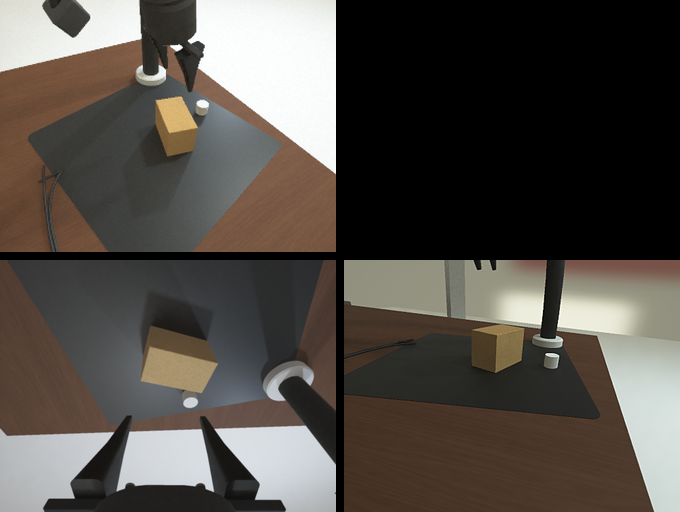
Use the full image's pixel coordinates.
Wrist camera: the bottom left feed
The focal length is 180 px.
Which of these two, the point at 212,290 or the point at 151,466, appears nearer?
the point at 212,290

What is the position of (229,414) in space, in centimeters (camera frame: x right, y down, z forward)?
(15.0, 7.0, 44.6)

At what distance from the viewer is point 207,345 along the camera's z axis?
0.302m

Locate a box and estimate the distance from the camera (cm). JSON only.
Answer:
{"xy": [177, 360], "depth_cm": 25.6}

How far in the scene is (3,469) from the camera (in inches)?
67.51

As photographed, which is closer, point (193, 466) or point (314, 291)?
point (314, 291)

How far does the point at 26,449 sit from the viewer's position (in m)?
1.537

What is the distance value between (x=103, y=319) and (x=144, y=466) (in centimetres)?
179.2

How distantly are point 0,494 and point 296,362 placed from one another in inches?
116.37

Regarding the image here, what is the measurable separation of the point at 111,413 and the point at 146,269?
0.295 meters

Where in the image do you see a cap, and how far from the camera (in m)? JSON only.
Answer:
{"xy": [189, 398], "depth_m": 0.369}

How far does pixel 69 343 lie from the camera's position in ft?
1.011

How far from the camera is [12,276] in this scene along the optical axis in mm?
246

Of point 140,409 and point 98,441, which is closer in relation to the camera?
point 140,409

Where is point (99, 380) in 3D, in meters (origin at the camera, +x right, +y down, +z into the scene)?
(-0.133, -0.010, 0.360)

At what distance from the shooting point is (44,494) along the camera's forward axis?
6.842 feet

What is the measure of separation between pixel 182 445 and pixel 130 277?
5.073ft

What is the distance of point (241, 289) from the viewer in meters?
0.270

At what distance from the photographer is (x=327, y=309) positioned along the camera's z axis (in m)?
0.297
